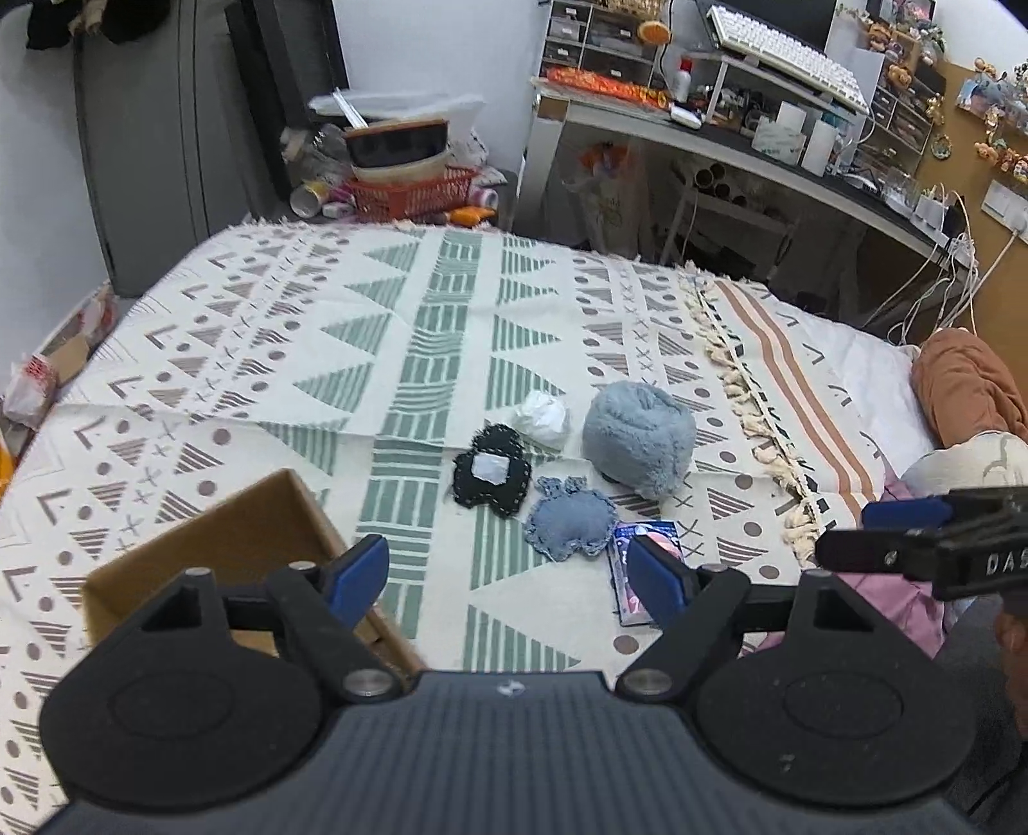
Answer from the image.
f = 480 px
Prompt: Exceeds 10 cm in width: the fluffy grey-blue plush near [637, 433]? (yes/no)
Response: no

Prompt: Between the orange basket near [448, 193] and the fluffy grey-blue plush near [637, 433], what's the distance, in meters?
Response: 0.553 m

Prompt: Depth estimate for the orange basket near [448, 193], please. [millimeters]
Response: 687 mm

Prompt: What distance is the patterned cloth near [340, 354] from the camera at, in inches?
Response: 17.6 in

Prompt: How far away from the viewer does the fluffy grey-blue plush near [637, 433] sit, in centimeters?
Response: 32.3 cm

